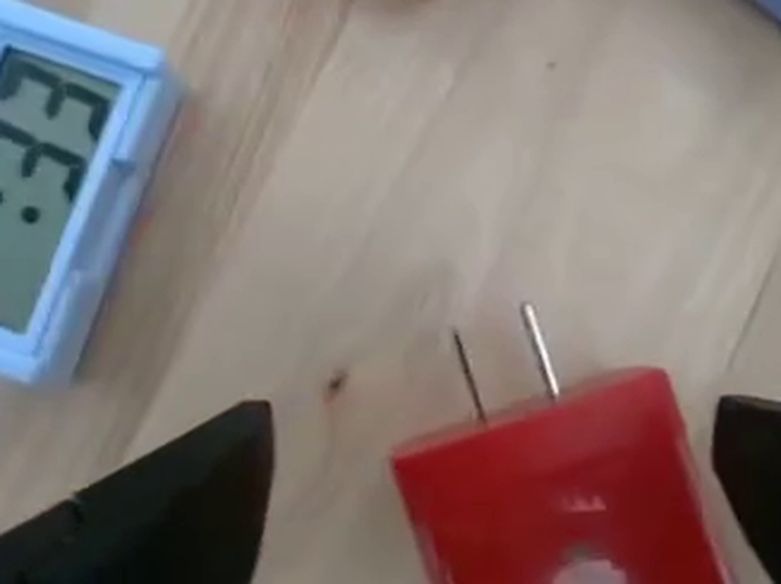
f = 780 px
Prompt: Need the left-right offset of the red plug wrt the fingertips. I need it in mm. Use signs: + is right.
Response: 13

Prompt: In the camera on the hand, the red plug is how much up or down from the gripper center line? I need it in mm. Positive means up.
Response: -20

